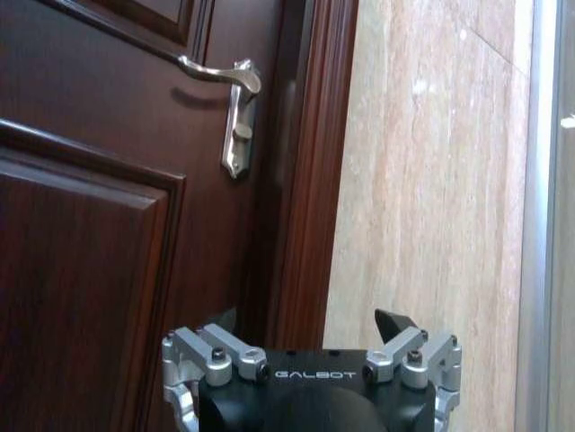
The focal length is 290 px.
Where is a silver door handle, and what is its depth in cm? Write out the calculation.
Location: (244, 78)
Endpoints: (177, 59), (261, 87)
Size in pixels = √((261 − 177)² + (87 − 59)²) = 89 px
Real size ≈ 11.7 cm
Distance from the camera = focal length × real size / size in pixels = 290 × 11.7 / 89 = 38.1 cm
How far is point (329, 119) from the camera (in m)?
0.39
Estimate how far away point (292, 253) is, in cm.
37.2
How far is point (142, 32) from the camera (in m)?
0.41
